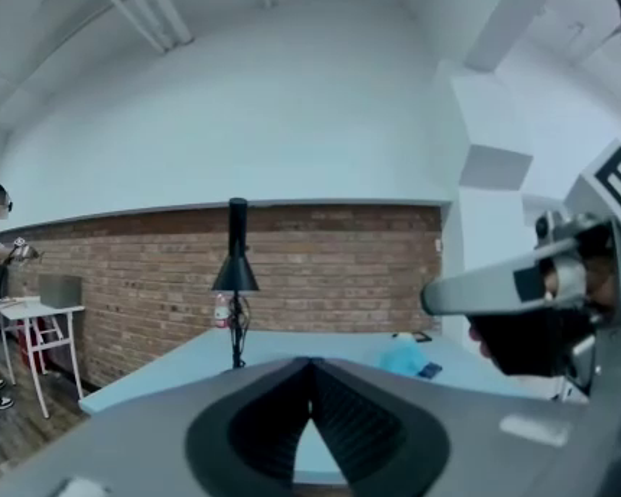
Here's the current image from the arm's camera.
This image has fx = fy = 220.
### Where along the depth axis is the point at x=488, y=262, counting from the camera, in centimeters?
About 87.3 cm

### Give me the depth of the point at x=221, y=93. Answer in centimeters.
About 109.8 cm

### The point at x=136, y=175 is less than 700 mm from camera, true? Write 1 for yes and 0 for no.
0

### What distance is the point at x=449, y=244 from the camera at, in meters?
About 1.016 m

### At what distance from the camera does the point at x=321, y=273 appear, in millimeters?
About 1112 mm

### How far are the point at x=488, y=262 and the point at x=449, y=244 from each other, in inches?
About 8.3 in

